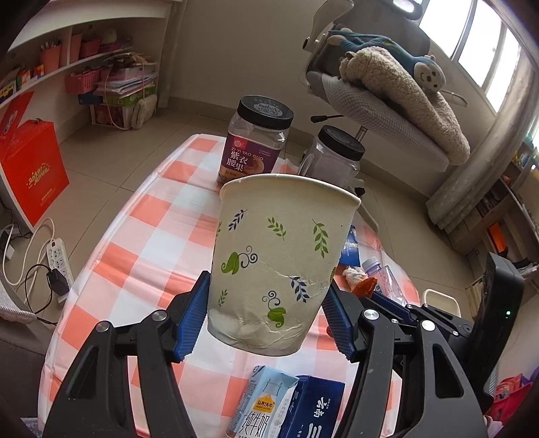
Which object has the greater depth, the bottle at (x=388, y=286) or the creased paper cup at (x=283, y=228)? The bottle
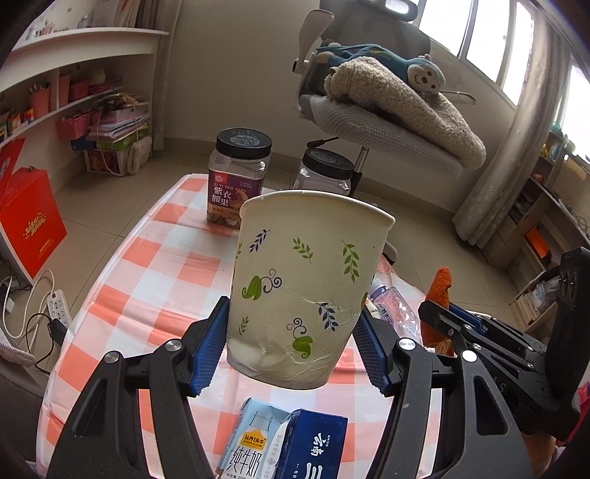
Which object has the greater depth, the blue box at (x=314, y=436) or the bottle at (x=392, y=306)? The bottle
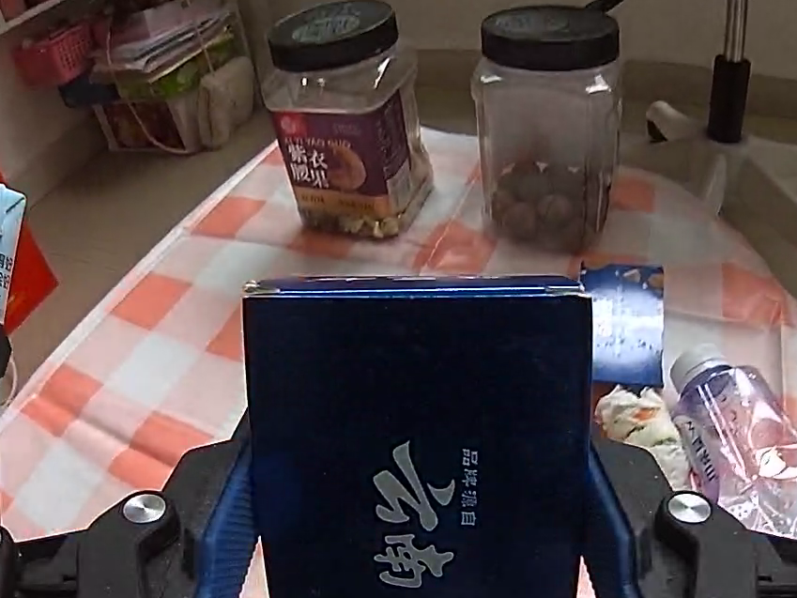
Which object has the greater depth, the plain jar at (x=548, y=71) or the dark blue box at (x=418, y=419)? The plain jar
